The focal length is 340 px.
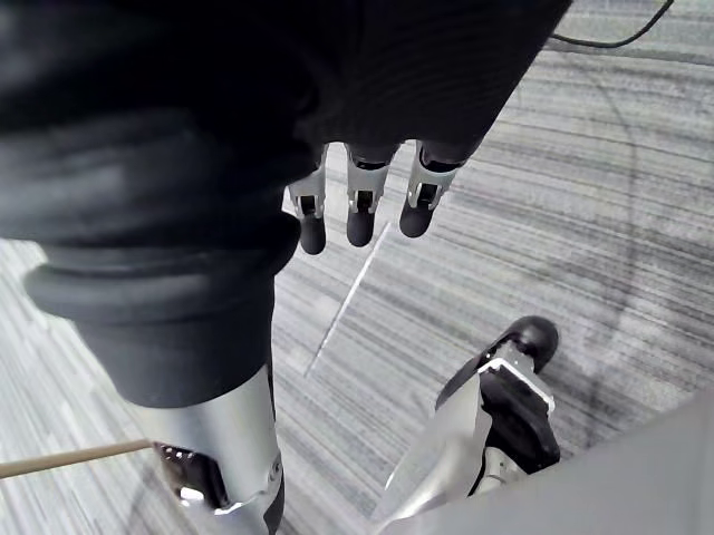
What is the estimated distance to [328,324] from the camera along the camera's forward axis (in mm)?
607

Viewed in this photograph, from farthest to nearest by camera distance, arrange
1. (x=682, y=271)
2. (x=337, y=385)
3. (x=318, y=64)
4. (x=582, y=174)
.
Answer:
(x=337, y=385)
(x=582, y=174)
(x=682, y=271)
(x=318, y=64)

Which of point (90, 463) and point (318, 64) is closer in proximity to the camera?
point (318, 64)

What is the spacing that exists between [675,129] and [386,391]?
52.5 centimetres

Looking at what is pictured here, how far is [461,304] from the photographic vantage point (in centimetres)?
50.6

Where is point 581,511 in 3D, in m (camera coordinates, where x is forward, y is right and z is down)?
(0.095, 0.067, 0.065)

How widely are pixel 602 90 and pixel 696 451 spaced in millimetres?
561

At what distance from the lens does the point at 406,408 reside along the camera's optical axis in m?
0.513

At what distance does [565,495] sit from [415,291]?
44.7cm

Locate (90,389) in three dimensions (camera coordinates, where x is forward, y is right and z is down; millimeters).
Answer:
(920, -695, 294)

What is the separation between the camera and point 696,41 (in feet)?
1.404

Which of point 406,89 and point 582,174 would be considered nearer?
point 406,89

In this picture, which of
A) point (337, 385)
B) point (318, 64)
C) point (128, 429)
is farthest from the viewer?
point (128, 429)

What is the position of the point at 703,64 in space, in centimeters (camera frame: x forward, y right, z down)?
(42.1, 46.5, -28.4)

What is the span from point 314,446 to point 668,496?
55.0 centimetres

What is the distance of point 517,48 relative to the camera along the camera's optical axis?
68 millimetres

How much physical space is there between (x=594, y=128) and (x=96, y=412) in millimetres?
1219

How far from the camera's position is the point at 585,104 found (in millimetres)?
481

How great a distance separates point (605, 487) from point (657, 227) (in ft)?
1.520

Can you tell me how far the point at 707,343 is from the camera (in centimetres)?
37.5

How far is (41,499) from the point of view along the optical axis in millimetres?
933

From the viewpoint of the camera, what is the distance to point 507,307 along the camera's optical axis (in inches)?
18.80

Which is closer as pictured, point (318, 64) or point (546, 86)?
point (318, 64)
